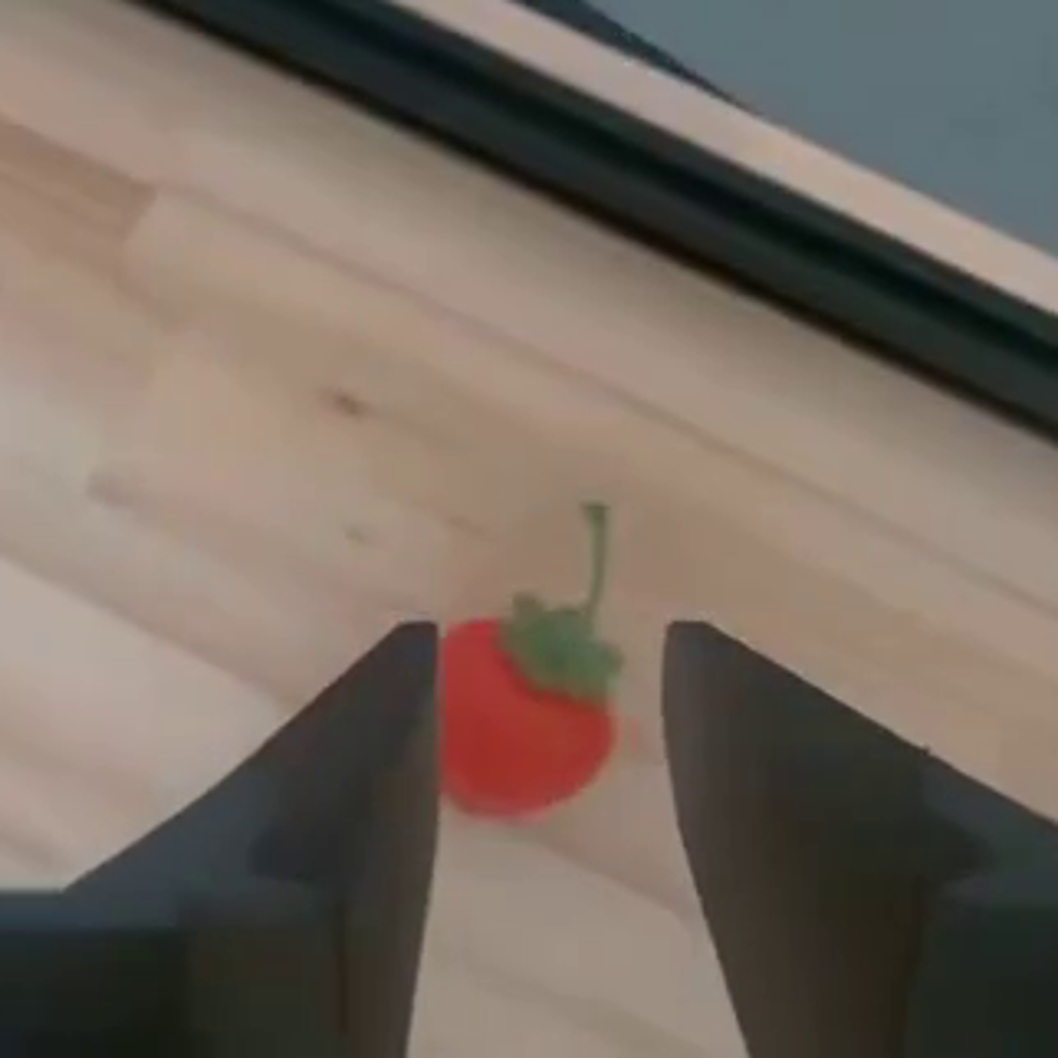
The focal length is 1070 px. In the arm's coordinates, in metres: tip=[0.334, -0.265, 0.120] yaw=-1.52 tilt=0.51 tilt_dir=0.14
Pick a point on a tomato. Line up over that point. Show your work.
Tomato: at (524, 717)
Spot straight below the gripper: (546, 639)
Offset right in the image ≈ -0.005 m
Offset up in the image ≈ -0.015 m
Image right, in the arm's axes = (cos(yaw), sin(yaw)) = (cos(-1.52), sin(-1.52)) = (0.051, -0.999)
Image up, in the arm's axes = (-sin(yaw), cos(yaw)) = (0.999, 0.051)
Move = offset right × image right + offset up × image up = -0.005 × (0.051, -0.999) + (-0.015) × (0.999, 0.051) = (-0.015, 0.004) m
New position = tip + move = (0.334, -0.265) + (-0.015, 0.004) = (0.319, -0.261) m
Distance to move = √((-0.015)² + 0.004²) = 0.016 m
Lined up before the move (within 0.02 m)? 0.016 < 0.02, so yes
